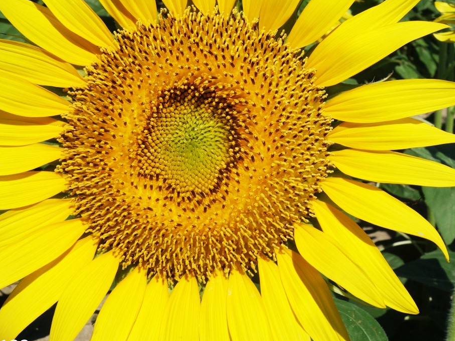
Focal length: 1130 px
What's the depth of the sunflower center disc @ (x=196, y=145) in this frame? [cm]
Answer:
42.9 centimeters
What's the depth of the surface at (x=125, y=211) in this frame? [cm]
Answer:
41.7 centimeters
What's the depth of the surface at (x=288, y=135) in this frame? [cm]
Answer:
41.7 centimeters
